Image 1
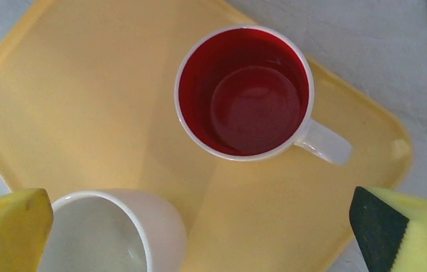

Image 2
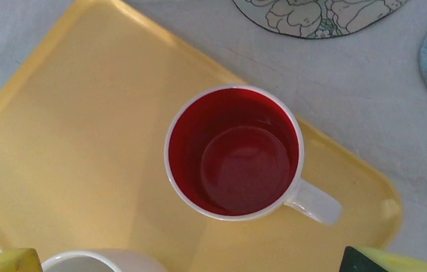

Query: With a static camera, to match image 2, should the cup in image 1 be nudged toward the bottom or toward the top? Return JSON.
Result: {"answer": "toward the bottom"}
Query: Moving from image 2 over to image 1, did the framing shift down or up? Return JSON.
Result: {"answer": "down"}
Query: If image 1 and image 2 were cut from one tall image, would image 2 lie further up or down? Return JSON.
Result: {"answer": "up"}
